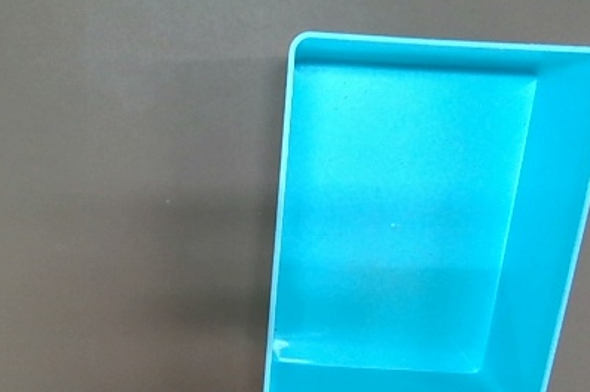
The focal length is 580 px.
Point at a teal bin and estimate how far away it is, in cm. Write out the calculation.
Location: (442, 158)
Edge pixels: (276, 222), (578, 245)
Apparent size = √((578 − 276)² + (245 − 222)²) = 303 px
Actual size ≈ 25.3 cm
Depth = focal length × actual size ÷ apparent size = 580 × 25.3 ÷ 303 = 48.4 cm
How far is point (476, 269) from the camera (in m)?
0.558
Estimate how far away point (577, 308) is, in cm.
56.6
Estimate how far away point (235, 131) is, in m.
0.529
